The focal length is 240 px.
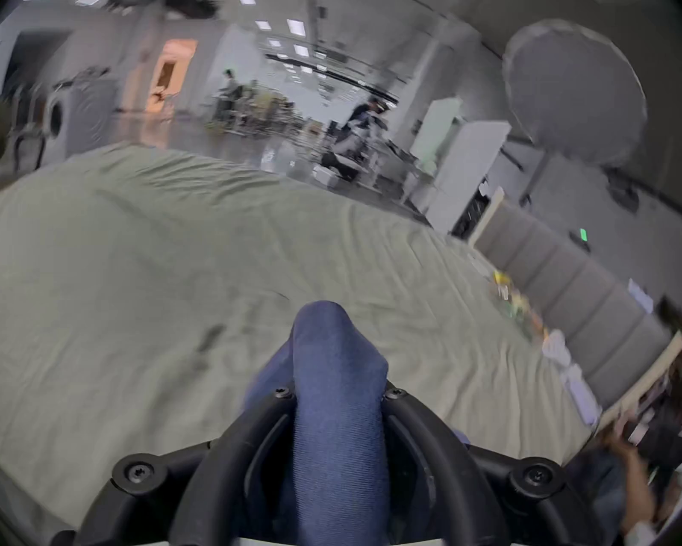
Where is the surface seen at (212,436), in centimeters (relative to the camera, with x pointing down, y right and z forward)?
(15.8, -12.4, 17.9)

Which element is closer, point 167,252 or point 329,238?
point 167,252

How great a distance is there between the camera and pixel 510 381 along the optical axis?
1.320 ft

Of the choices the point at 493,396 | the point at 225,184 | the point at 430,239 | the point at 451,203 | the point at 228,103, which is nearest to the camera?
the point at 493,396

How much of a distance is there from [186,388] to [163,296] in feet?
0.485

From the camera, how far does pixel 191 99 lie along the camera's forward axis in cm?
452.1

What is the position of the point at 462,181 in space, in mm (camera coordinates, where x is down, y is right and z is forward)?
(-1155, 1539, 2690)

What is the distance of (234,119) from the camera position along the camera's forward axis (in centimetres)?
469.9

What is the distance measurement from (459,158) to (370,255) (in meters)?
3.103

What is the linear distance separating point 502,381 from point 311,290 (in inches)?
16.96

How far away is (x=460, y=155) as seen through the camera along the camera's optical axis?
9.353 feet

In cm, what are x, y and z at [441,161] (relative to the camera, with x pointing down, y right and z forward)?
(-177.7, 159.4, 340.8)

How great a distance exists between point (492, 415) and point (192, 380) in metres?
0.446

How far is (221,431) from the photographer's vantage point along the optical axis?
18.7cm

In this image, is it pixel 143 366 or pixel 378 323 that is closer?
pixel 143 366

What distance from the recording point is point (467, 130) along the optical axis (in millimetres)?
2812

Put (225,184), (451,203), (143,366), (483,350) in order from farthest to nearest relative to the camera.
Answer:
(451,203)
(225,184)
(483,350)
(143,366)

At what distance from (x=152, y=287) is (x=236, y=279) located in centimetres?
13.9

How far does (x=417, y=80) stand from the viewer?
174.05 inches

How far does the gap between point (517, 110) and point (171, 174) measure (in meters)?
1.678

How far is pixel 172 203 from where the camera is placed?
1.629 feet

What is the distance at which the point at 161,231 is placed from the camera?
395 mm

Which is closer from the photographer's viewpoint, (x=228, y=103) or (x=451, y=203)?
(x=451, y=203)
